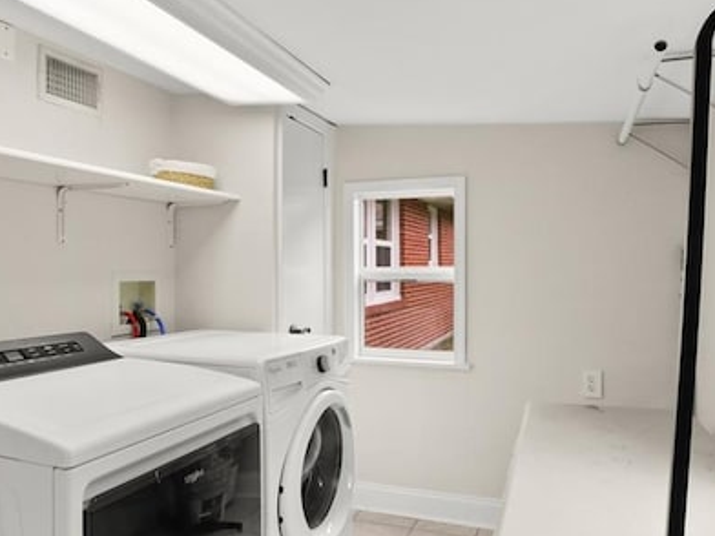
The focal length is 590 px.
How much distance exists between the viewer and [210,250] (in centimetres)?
283

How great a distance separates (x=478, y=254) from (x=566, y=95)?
3.24ft

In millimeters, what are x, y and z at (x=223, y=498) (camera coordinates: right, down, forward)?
(-380, 653, 1685)

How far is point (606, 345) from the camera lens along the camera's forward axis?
124 inches

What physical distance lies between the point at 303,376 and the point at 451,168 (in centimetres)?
170

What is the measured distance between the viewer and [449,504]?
3342 millimetres

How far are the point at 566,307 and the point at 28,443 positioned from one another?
8.80 feet

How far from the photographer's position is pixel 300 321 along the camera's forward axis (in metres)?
3.08

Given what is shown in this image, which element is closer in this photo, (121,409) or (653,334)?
(121,409)

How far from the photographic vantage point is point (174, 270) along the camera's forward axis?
9.43 ft

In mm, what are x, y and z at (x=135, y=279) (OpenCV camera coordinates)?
(-979, 52, 2615)

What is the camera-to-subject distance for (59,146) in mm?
2229

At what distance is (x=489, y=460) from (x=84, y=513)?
2.51 m

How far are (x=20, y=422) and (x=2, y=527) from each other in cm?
21

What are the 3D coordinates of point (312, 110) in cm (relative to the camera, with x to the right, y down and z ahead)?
(-24, -83, 311)

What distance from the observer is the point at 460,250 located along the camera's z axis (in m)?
3.32

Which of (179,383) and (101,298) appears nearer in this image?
(179,383)

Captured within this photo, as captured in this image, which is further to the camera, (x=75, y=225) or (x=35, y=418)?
(x=75, y=225)

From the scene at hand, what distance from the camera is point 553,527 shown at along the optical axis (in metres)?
1.58

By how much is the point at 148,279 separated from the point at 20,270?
67 cm

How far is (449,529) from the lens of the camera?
3254 mm

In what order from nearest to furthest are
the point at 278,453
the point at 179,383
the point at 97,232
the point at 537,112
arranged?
the point at 179,383, the point at 278,453, the point at 97,232, the point at 537,112

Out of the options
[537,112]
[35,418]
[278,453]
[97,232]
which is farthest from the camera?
[537,112]
